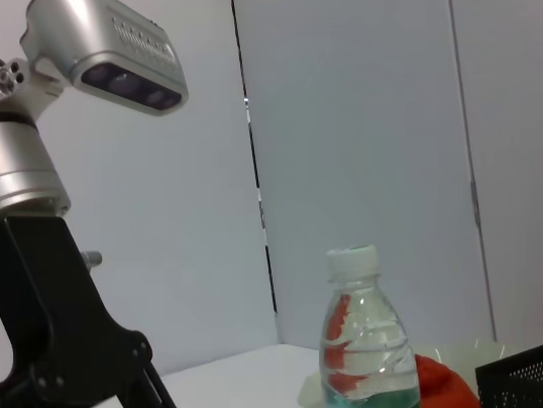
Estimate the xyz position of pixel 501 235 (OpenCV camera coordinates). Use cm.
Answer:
(22.6, 3.1, 59.9)

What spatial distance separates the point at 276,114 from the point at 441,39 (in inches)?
12.11

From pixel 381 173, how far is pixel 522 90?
0.663 ft

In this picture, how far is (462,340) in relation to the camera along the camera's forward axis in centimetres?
65.4

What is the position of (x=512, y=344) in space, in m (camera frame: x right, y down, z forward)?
(0.239, 0.140, 0.605)

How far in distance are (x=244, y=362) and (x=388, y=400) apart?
532 mm

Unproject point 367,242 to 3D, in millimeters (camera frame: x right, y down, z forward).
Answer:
(120, 48, 758)

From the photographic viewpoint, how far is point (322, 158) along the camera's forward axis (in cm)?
81.0

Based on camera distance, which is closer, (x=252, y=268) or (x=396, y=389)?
(x=396, y=389)

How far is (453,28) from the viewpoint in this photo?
61.7 cm

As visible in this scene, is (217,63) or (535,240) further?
(217,63)

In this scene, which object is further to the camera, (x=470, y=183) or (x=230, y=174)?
(x=230, y=174)

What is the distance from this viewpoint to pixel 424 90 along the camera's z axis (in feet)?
2.153

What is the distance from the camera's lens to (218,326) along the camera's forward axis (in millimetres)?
898

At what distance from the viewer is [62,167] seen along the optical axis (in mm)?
807

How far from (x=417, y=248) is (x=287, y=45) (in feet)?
1.115

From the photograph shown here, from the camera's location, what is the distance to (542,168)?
0.555m

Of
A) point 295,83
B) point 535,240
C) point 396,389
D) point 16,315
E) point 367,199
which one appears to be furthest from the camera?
point 295,83

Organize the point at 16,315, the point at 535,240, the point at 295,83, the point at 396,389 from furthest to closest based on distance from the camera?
1. the point at 295,83
2. the point at 535,240
3. the point at 396,389
4. the point at 16,315

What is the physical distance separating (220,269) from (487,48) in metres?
0.491

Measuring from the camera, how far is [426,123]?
0.659 m

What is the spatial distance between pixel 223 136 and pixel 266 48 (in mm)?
143

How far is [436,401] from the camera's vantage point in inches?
18.30
